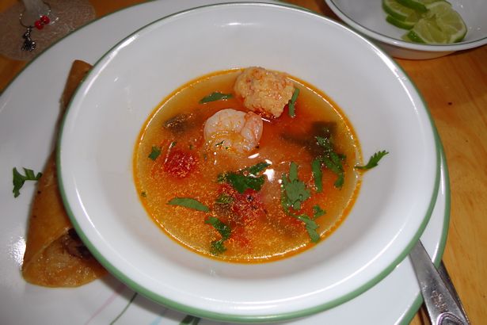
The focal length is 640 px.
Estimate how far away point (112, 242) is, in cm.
27.7
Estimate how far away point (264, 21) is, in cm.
35.4
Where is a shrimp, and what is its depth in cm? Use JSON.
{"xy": [233, 131], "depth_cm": 35.9}
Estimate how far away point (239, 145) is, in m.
0.359
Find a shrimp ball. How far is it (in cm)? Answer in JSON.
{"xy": [264, 90], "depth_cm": 36.1}
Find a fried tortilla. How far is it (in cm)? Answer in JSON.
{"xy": [55, 225], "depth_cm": 31.2}
